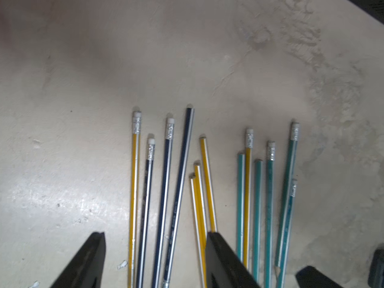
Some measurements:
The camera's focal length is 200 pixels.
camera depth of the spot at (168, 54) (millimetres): 181
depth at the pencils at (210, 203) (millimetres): 221
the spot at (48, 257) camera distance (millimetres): 168
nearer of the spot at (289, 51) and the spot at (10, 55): spot at (10, 55)
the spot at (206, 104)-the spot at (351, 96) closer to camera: spot at (206, 104)
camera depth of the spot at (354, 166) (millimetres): 307
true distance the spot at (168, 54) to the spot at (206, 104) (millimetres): 58
